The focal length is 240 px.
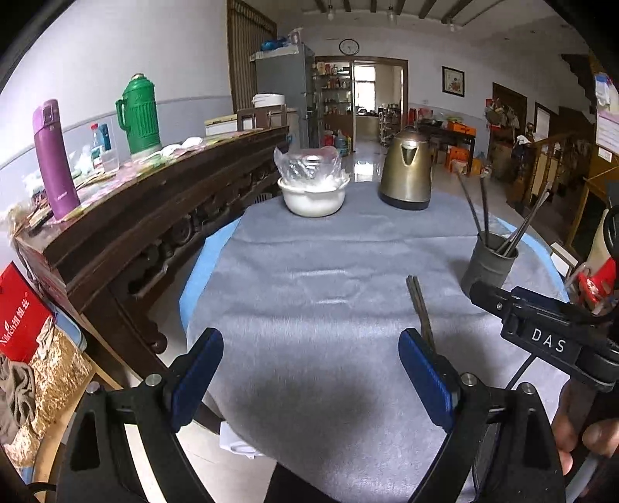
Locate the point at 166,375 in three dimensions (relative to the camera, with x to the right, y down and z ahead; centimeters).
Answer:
(-5.3, 4.1, 7.1)

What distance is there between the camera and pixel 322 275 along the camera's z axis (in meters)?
0.404

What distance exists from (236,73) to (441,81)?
364.9 centimetres

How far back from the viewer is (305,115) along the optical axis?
247.0 cm

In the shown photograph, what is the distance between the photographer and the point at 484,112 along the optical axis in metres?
2.939

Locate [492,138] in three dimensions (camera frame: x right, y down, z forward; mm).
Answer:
(3676, -2550, 3165)

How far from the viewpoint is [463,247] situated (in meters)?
0.457

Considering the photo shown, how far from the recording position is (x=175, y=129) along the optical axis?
137.3 cm

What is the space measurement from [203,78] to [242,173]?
179.1 centimetres

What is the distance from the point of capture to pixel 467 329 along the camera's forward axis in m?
0.286

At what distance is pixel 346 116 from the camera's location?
3831 mm

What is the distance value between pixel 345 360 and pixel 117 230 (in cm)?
38.4

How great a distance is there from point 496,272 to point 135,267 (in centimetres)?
59.0

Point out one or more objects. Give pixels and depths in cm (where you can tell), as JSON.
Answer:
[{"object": "holder", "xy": [489, 266], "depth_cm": 28.6}, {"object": "green thermos", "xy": [137, 115], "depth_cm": 51.7}, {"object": "purple flask", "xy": [53, 158]}]

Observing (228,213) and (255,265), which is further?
(228,213)

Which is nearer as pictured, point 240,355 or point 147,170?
point 240,355

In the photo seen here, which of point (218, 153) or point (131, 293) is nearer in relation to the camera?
point (131, 293)

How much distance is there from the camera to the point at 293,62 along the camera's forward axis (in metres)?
2.057
